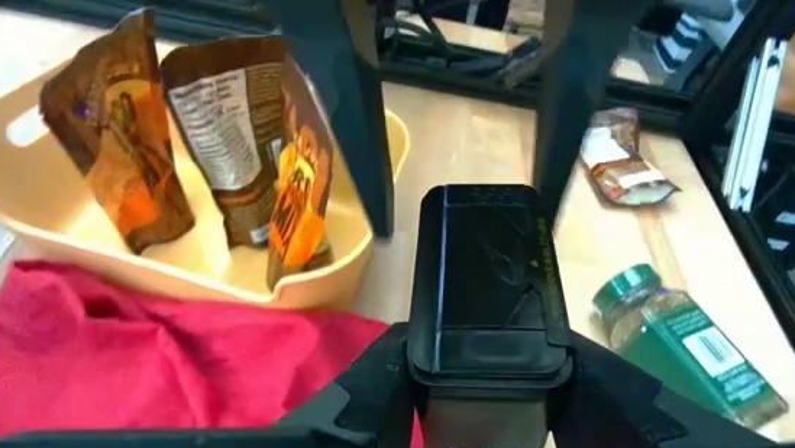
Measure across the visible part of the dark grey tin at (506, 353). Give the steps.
Actual size ≈ 3.0 cm
Edges: (406, 353), (569, 353)
Size in the image = 569 - 406 = 163 px
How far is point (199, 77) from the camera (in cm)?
22.5
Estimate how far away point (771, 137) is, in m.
0.503
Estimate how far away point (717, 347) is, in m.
0.262
